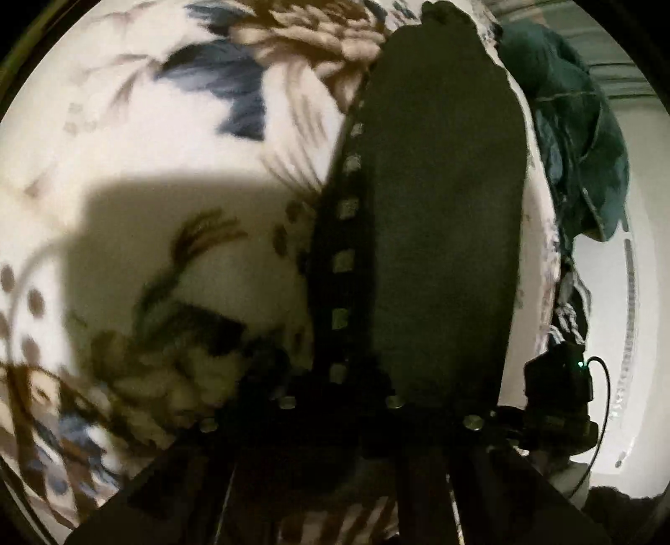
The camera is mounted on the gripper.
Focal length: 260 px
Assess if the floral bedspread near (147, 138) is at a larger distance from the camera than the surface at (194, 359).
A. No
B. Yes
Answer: A
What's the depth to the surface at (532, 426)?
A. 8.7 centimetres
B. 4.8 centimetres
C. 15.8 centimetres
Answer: C
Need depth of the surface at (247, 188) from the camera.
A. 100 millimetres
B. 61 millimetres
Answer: A
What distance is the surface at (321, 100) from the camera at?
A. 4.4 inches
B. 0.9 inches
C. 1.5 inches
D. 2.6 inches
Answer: A
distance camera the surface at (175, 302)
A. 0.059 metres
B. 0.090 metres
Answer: B
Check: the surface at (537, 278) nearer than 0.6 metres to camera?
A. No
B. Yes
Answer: B
